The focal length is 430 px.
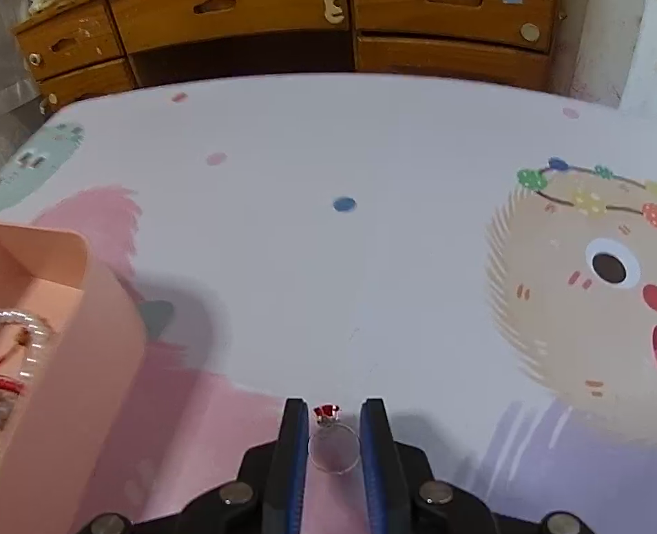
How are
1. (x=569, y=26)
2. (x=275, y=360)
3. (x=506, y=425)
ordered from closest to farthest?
(x=506, y=425)
(x=275, y=360)
(x=569, y=26)

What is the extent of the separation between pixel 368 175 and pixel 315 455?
140mm

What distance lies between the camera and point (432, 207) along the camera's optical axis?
0.19m

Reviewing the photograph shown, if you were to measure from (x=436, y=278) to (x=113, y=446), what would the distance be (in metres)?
0.14

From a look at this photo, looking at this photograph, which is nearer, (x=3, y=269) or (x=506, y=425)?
(x=506, y=425)

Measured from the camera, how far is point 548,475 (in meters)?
0.11

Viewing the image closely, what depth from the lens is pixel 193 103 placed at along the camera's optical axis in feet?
0.97

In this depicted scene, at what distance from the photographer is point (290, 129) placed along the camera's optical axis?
0.819ft

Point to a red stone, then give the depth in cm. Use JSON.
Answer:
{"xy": [332, 444], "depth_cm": 12.8}

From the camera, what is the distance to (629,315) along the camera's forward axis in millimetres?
144

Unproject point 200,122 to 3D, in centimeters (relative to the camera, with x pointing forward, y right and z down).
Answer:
(27.3, -8.9, -10.2)

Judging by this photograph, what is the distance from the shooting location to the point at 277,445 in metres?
0.09

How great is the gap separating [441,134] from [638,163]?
5.10 inches

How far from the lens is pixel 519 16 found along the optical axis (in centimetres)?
53.8

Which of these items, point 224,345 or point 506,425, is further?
point 224,345

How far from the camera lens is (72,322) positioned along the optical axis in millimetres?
118

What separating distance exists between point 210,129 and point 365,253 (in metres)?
0.15

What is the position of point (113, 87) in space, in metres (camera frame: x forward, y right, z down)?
(0.830, -0.497, -0.427)
